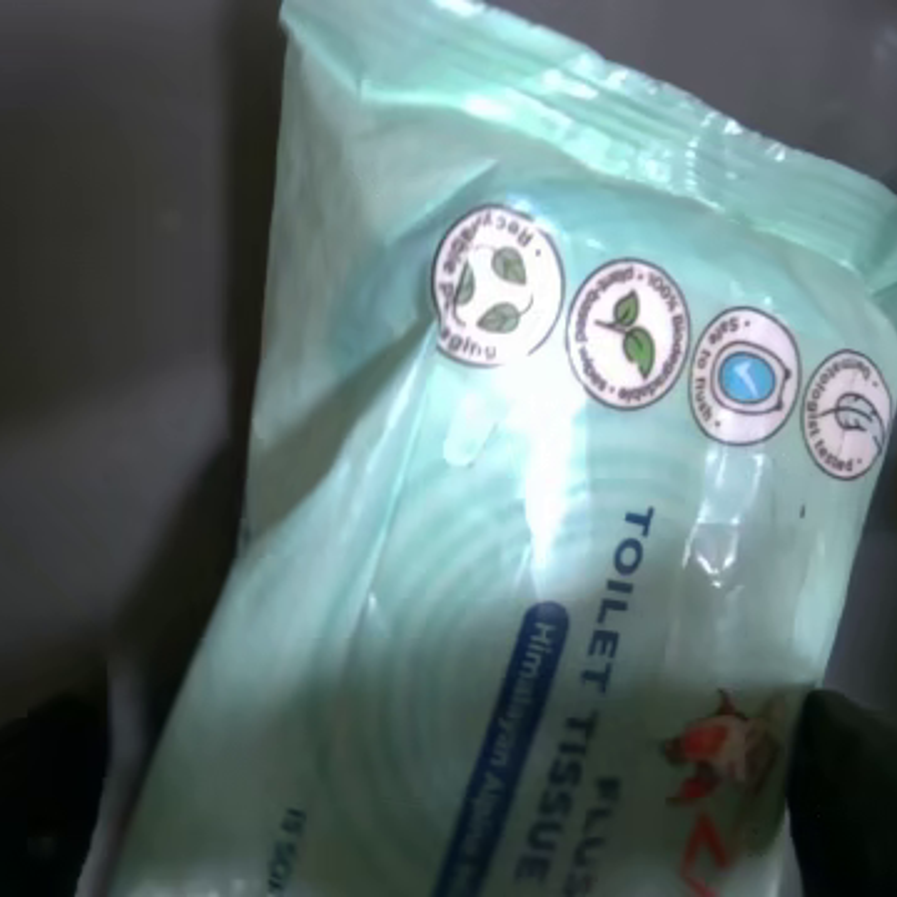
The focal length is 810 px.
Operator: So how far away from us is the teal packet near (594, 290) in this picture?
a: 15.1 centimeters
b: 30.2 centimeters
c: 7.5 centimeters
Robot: c
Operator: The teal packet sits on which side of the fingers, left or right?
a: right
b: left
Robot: a
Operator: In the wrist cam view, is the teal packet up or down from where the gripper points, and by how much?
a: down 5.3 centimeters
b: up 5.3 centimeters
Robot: b
